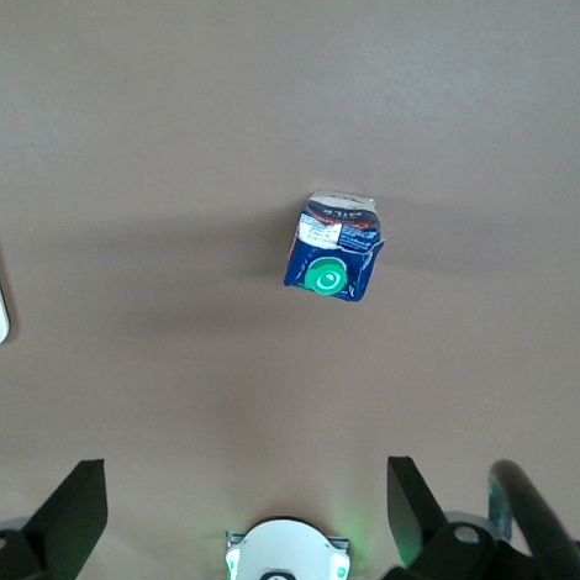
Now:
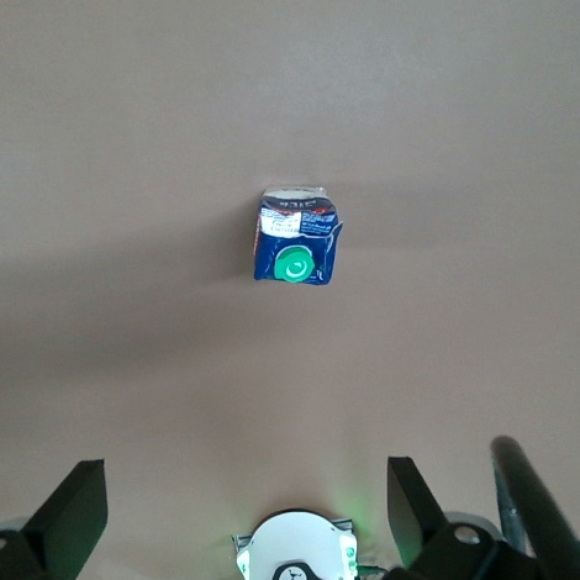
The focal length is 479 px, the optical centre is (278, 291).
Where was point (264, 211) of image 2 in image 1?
[304, 217]
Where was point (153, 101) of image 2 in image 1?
[215, 88]
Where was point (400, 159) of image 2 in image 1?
[459, 181]
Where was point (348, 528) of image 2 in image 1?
[343, 548]
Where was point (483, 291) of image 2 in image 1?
[525, 332]
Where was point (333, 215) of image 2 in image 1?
[375, 232]
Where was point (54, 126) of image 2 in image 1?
[116, 100]
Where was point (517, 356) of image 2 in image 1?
[551, 405]
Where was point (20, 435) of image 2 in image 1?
[40, 393]
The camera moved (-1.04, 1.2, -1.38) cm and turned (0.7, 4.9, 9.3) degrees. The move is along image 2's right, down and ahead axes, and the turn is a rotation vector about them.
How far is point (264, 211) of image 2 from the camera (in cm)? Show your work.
In image 1: (304, 217)
Lens distortion: small
With the camera's turn undone = (304, 217) rotated by (-0.7, -4.9, -9.3) degrees = (251, 223)
Parallax in x = 251 − 264 = -13 px
Pixels from centre = 251 − 278 = -27 px
Depth = (focal length × move right − pixels from centre × move ahead) ÷ parallax = (479 × (-1.04) − (-27) × (-1.38)) ÷ (-13) = (-498.16 − 37.26) ÷ (-13) = -535.42 ÷ (-13) = 41.2 cm
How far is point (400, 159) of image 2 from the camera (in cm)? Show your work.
In image 1: (459, 181)
Lens distortion: small
With the camera's turn undone = (459, 181) rotated by (-0.7, -4.9, -9.3) degrees = (394, 166)
Parallax in y = 166 − 159 = 7 px, too small to triangulate
Estimated depth ≈ 58.2 cm
